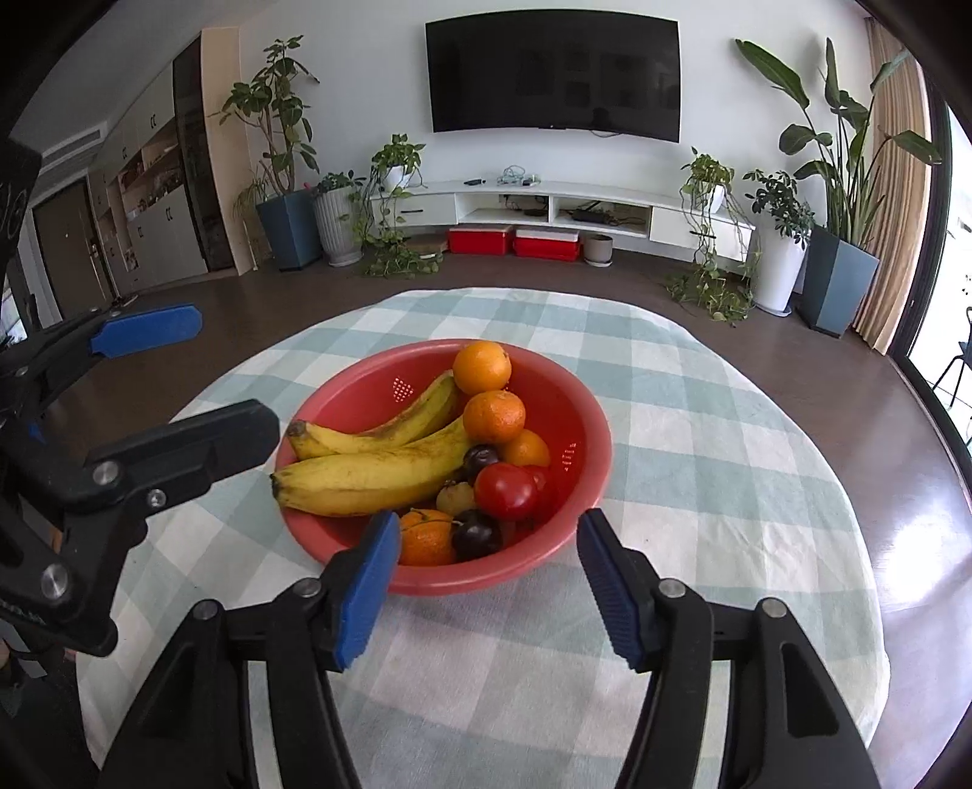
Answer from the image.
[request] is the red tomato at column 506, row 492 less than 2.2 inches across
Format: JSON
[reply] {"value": true}
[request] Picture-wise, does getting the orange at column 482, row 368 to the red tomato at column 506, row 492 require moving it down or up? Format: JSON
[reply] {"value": "down"}
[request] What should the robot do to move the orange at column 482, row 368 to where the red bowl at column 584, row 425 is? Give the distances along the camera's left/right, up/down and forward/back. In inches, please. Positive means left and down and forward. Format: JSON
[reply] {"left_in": -2.3, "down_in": 1.5, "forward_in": -1.1}
